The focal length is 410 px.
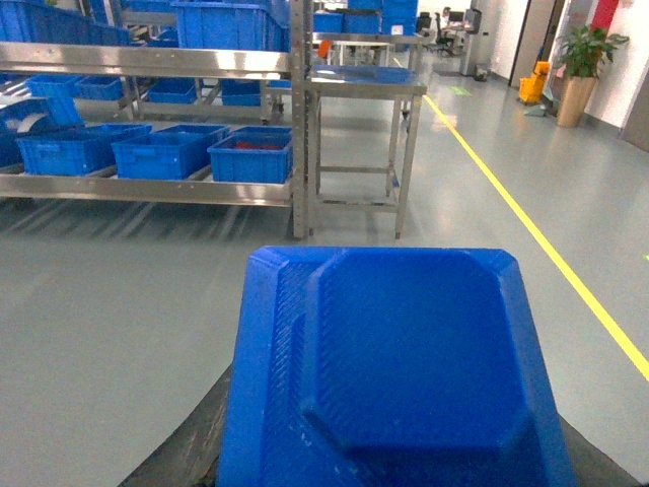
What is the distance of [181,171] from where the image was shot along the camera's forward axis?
1.888m

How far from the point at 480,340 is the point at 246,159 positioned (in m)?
1.858

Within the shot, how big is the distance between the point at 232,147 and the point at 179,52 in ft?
2.070

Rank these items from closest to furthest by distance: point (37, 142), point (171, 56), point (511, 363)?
point (511, 363)
point (171, 56)
point (37, 142)

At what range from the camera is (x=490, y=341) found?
0.205 ft

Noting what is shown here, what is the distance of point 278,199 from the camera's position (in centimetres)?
187.3

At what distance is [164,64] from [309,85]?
588 mm

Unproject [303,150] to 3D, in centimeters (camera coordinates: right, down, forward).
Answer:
(-13.9, -47.5, 190.4)

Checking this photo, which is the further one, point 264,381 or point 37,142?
point 37,142

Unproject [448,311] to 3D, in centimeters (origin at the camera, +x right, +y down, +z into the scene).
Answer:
(1.8, 0.9, 6.4)

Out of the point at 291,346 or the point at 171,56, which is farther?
the point at 171,56

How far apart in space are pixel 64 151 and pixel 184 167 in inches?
22.04

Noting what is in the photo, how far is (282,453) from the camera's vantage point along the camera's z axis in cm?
6.3

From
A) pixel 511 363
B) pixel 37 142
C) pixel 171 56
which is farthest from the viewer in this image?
pixel 37 142

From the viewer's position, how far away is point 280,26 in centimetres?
187.1

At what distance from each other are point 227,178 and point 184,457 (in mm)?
1891

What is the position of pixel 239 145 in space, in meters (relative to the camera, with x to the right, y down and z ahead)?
(-0.504, -0.578, 2.204)

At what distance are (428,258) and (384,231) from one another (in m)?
2.232

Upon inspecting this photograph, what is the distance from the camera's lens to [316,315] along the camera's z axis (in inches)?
2.52

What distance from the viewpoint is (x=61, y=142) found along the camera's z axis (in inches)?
73.81

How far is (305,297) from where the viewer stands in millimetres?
67

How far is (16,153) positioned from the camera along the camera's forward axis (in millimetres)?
2029
